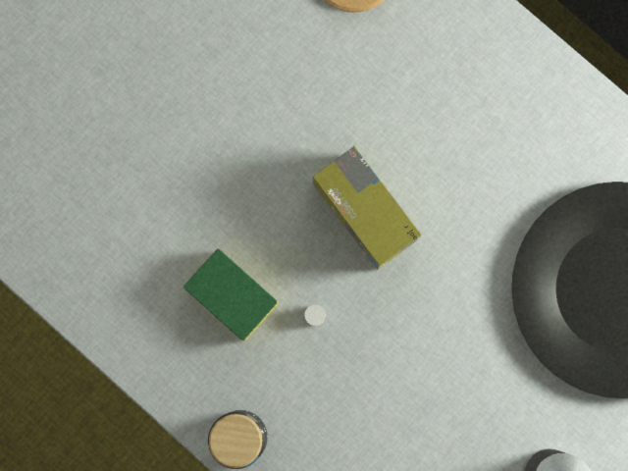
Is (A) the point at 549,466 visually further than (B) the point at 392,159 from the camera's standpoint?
No

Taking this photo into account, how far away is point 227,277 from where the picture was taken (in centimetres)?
169.1

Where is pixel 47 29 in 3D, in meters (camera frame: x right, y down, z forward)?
(-0.333, -0.257, 1.757)

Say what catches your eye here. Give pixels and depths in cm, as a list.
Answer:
- sponge (231, 294): 168.9 cm
- jar (237, 439): 160.3 cm

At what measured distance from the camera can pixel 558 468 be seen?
1.562 meters

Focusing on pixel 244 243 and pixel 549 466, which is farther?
pixel 244 243

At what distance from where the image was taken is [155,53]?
1.753 meters

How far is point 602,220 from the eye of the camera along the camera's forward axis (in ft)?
5.648

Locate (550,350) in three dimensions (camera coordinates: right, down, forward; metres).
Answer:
(0.286, 0.139, 1.700)

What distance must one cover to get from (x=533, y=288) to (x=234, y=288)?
363 millimetres

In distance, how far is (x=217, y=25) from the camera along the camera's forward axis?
5.762ft

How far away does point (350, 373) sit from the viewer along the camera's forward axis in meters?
1.713

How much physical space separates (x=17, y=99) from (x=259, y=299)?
0.395 m

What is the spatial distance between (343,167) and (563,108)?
294 mm

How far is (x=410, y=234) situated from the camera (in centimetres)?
165.9

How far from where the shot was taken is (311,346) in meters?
1.717

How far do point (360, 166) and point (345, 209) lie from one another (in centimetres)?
5.4
